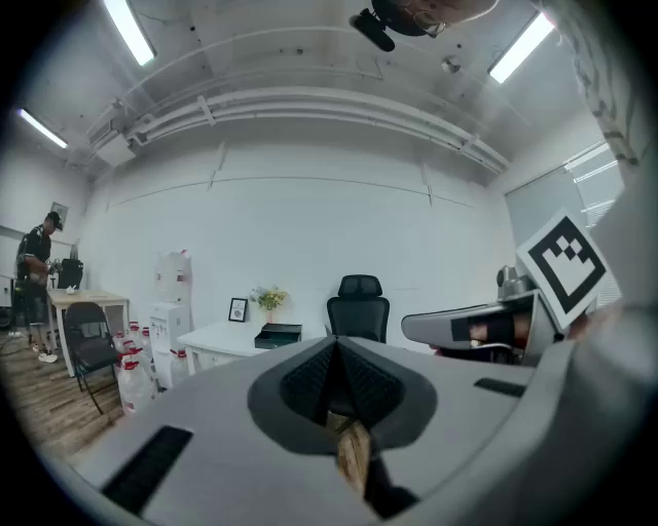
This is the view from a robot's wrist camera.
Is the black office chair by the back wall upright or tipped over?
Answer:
Upright
Is the point at (279, 296) at less than 600 mm from the camera? (yes/no)
Answer:
no
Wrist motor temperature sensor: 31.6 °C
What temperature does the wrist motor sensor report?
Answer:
31.6 °C
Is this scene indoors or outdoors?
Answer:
Indoors
Which of these is closer to the viewer: the white table at (220, 339) or the point at (457, 323)? Tell me briefly.
Answer:
The point at (457, 323) sits closer.
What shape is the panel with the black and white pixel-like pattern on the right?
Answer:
The patterned panel is square.
Need the closer of the point at (474, 296) and the dark green box at (278, 335) to the camera. Tell me briefly.
Answer:
That's the dark green box at (278, 335).
